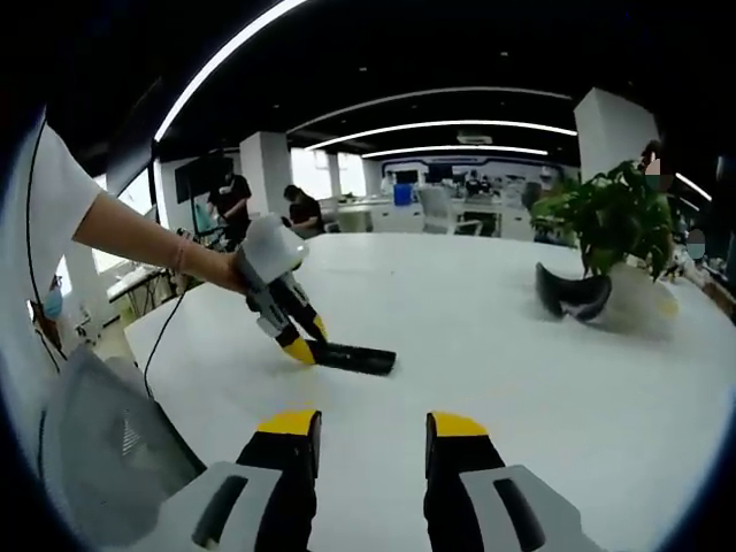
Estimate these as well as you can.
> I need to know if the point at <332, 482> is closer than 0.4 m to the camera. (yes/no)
yes
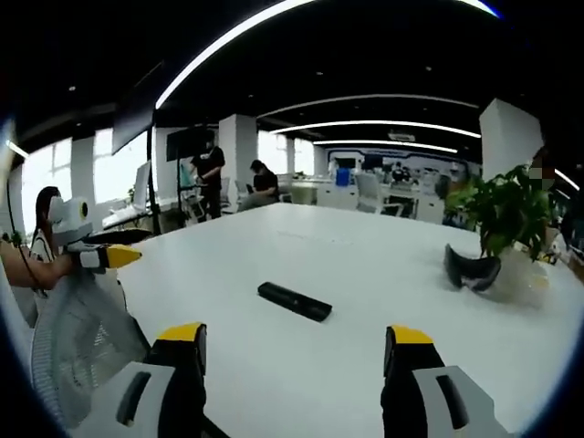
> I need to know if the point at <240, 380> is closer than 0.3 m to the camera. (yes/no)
yes
